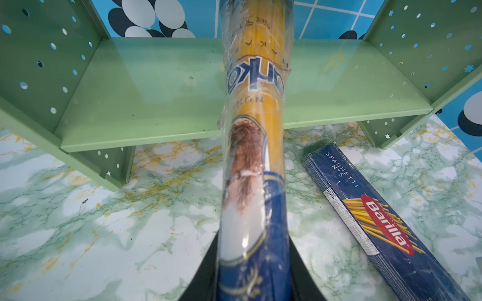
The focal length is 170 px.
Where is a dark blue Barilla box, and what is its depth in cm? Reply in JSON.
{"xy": [417, 278], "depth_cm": 20.8}
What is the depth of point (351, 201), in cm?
25.8
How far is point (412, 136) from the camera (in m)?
0.400
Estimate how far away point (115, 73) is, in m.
0.226
